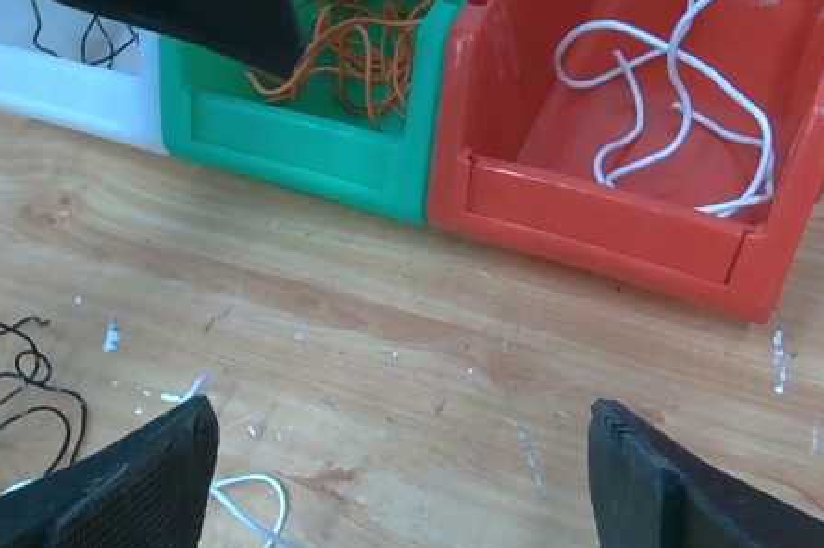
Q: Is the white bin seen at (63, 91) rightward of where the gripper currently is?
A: No.
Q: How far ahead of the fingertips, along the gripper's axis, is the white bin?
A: Approx. 21.5 centimeters.
